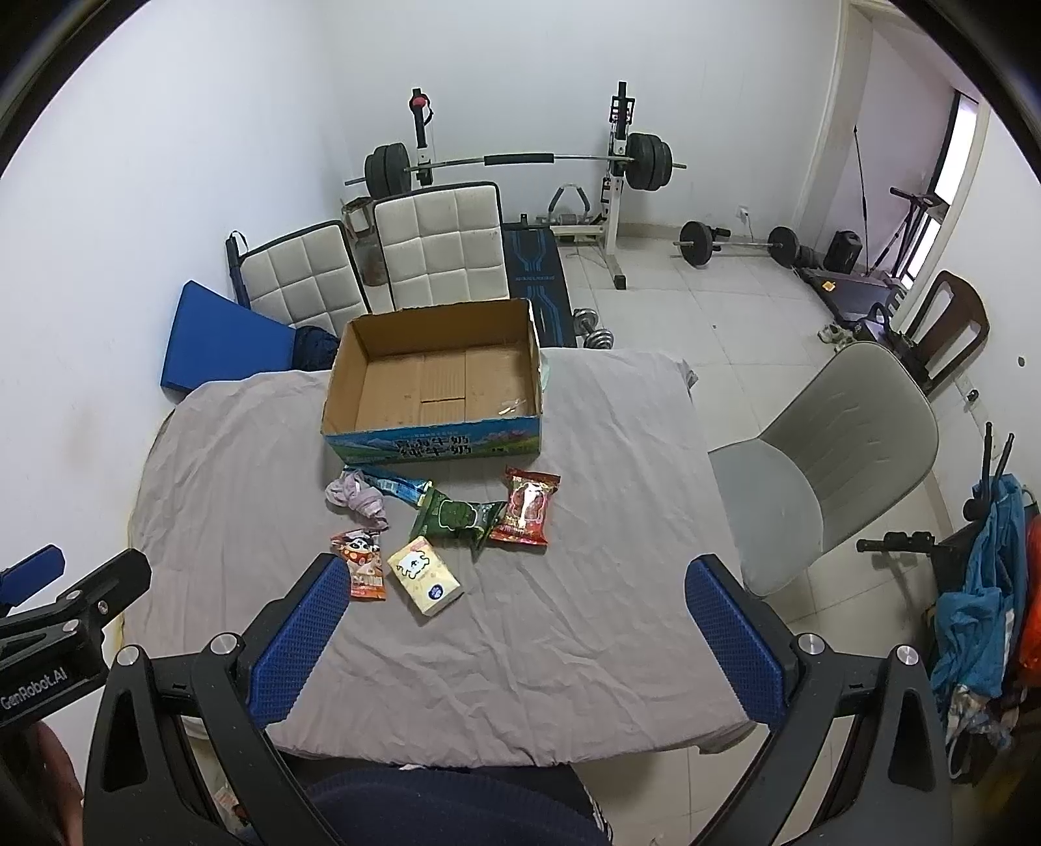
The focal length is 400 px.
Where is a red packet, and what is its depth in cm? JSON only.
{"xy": [529, 509], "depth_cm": 56.8}
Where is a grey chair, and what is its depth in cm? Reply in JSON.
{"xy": [827, 469], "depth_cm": 82.1}
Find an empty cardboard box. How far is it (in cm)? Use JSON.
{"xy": [434, 384], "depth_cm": 71.4}
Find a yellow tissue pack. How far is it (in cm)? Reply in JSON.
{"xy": [427, 574], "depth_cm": 49.3}
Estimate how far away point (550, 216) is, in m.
2.137
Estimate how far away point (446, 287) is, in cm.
129.2
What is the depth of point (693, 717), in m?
0.405
